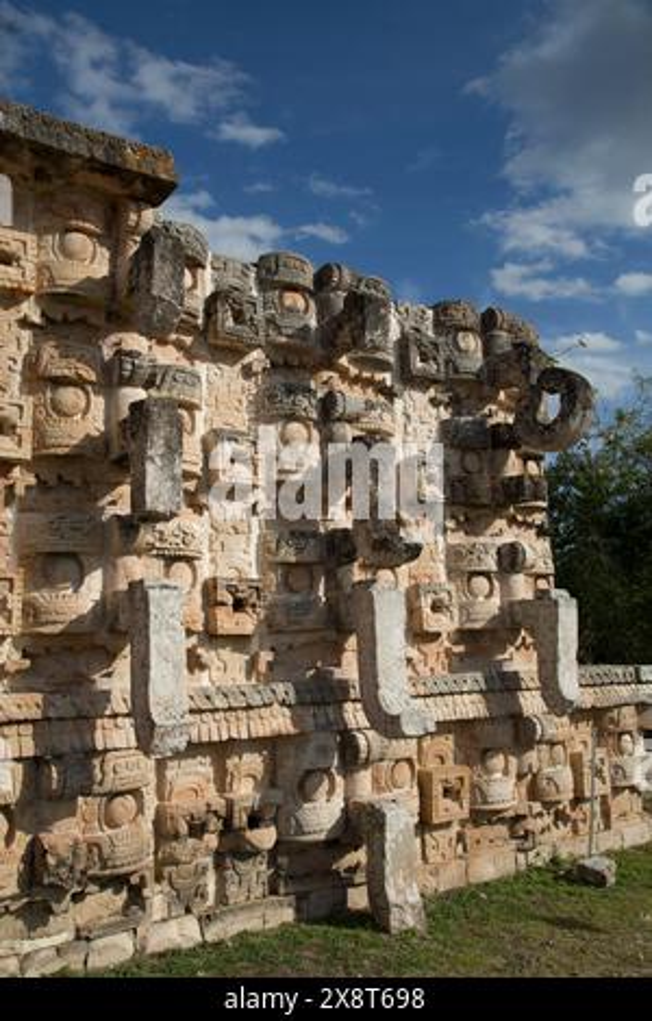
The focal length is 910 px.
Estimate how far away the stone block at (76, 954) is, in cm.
677.7
